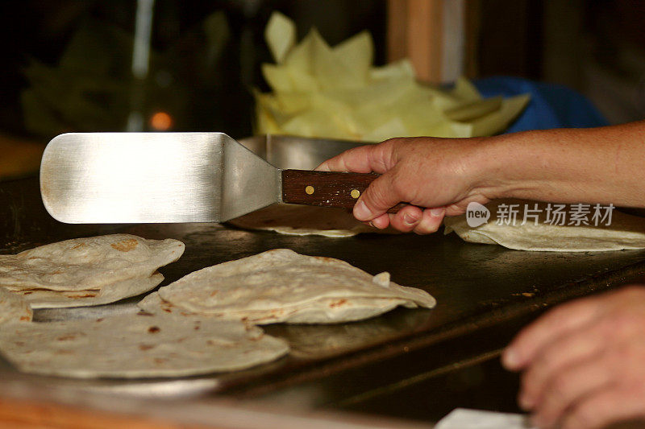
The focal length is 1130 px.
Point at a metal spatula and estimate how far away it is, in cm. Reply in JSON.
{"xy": [176, 179], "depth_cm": 90.2}
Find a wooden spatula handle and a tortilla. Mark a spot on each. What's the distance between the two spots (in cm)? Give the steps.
Wooden spatula handle: pixel (326, 187), depth ~ 92.1 cm
Tortilla: pixel (289, 290), depth ~ 79.9 cm
Offset in the image plane ~ 8.0 cm
Depth offset = 92.1 - 79.9 = 12.2 cm
Total distance = sqrt(offset in the image plane**2 + depth offset**2) = sqrt(8.0**2 + 12.2**2) = 14.6 cm
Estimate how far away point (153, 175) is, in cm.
90.1
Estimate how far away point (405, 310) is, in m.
0.808
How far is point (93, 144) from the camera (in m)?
0.900
